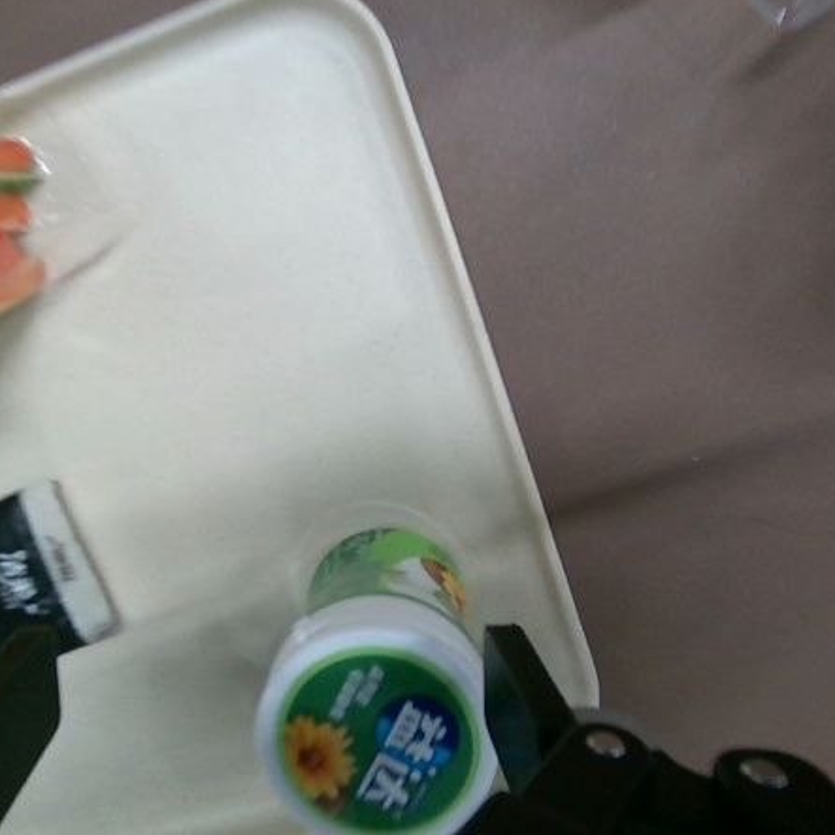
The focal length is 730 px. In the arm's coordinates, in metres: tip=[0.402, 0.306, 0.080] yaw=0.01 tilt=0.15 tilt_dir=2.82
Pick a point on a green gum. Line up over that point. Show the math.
Green gum: at (377, 724)
Going straight down, the gripper lands at: (332, 520)
Offset right in the image: about 0.021 m
Offset up in the image: about -0.020 m
Image right, in the arm's axes = (cos(yaw), sin(yaw)) = (cos(0.01), sin(0.01)) = (1.000, 0.010)
Image up, in the arm's axes = (-sin(yaw), cos(yaw)) = (-0.010, 1.000)
Move = offset right * image right + offset up * image up = 0.021 * (1.000, 0.010) + (-0.020) * (-0.010, 1.000) = (0.021, -0.020) m
Target = tip + move = (0.402, 0.306) + (0.021, -0.020) = (0.423, 0.286) m
Length of the move = sqrt(0.021^2 + (-0.020)^2) = 0.029 m
Lined up already (within 0.02 m)? 0.029 >= 0.02, so no
